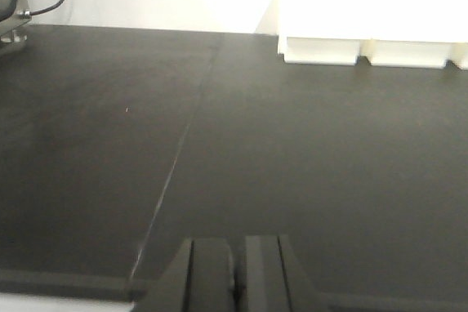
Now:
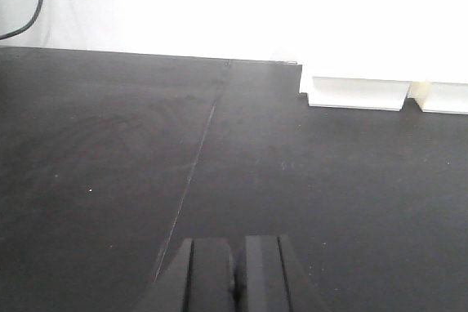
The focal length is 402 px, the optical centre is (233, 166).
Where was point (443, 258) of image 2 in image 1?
[367, 142]
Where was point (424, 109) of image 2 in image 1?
[372, 63]
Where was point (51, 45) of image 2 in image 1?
[72, 23]
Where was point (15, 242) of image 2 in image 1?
[82, 135]
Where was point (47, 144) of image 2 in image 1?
[89, 85]
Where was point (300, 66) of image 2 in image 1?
[278, 36]
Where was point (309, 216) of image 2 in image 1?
[280, 122]
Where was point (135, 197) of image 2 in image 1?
[159, 113]
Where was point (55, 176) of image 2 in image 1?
[100, 102]
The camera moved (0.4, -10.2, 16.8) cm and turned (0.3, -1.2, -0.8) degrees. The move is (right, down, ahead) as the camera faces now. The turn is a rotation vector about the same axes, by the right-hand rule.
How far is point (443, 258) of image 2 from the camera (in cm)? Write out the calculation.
Same point in image 1: (367, 142)
Lens distortion: small
With the camera's turn undone = (367, 142) rotated by (-0.3, 1.2, 0.8) degrees = (377, 146)
Parallax in y = 146 - 258 = -112 px
Pixels from centre = 146 - 166 = -20 px
Depth = (focal length × move down - pixels from centre × move ahead) / parallax = (402 × (-10.2) - (-20) × 16.8) / (-112) = (-4100.4 - (-336)) / (-112) = -3764.4 / (-112) = 33.6 cm
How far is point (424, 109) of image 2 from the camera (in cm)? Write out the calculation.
Same point in image 1: (372, 63)
Lens distortion: small
With the camera's turn undone = (372, 63) rotated by (-0.3, 1.2, 0.8) degrees = (383, 66)
Parallax in y = 66 - 109 = -43 px
Pixels from centre = 66 - 166 = -100 px
Depth = (focal length × move down - pixels from centre × move ahead) / parallax = (402 × (-10.2) - (-100) × 16.8) / (-43) = (-4100.4 - (-1680)) / (-43) = -2420.4 / (-43) = 56.3 cm
